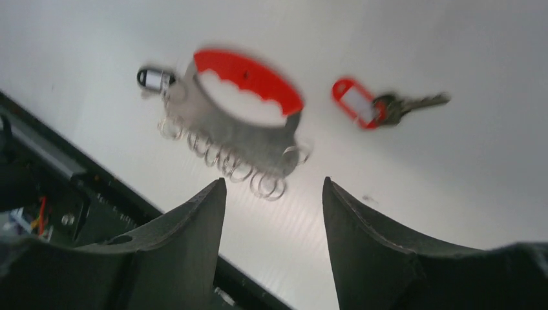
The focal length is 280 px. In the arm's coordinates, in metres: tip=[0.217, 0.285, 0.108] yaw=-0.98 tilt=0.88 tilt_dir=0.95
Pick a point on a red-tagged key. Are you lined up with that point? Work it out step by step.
Red-tagged key: at (353, 98)
Spot straight below the gripper: (318, 166)
Gap right in the image ~ 0.028 m
Gap up in the image ~ 0.056 m
Image right, in the arm's axes = (cos(yaw), sin(yaw)) = (cos(-0.98), sin(-0.98)) = (0.557, -0.830)
Image up, in the arm's axes = (-sin(yaw), cos(yaw)) = (0.830, 0.557)
Move = gap right * image right + gap up * image up = 0.028 * (0.557, -0.830) + 0.056 * (0.830, 0.557) = (0.062, 0.008) m
Goal = tip + move = (0.217, 0.285) + (0.062, 0.008) = (0.279, 0.293) m
Distance to move = sqrt(0.062**2 + 0.008**2) = 0.063 m
Lined up (within 0.02 m)? 0.063 >= 0.02, so no
